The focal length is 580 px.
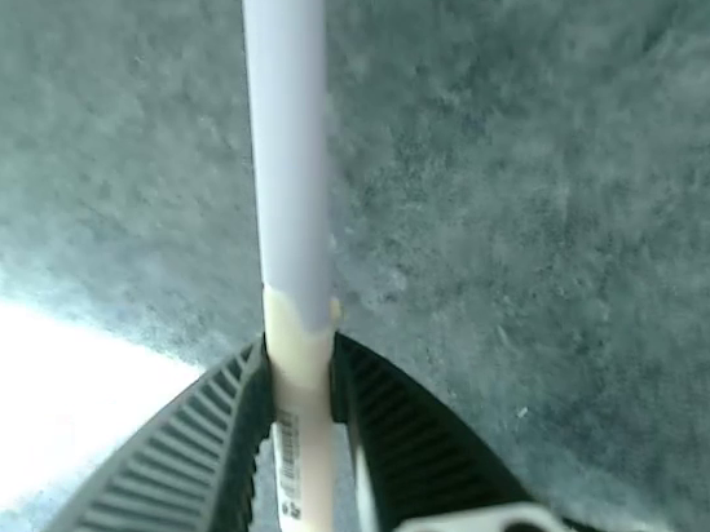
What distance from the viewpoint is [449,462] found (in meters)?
0.092

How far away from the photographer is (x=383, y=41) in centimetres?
24.0

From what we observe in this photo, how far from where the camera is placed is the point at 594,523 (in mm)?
242

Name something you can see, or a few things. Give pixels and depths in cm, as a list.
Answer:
- pen (287,138): 10.3 cm

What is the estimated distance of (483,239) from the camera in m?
0.240

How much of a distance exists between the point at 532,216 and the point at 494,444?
0.097 metres

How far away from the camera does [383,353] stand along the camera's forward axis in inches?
9.81

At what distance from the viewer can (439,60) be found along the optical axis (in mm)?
237

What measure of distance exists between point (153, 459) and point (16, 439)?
9.15 inches

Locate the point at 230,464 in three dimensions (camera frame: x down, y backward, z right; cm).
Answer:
(3.1, -9.1, -2.0)

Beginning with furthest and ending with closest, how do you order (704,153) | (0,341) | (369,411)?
(0,341), (704,153), (369,411)

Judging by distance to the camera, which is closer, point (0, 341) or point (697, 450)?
point (697, 450)

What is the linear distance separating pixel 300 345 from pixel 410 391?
0.025 metres

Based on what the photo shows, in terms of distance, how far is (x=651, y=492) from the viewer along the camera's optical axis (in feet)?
0.783

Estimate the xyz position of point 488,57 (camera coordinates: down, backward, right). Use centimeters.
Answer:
(-8.2, -23.5, 5.2)

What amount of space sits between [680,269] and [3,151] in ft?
0.979

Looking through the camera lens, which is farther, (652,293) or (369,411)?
(652,293)

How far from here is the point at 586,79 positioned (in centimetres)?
23.1
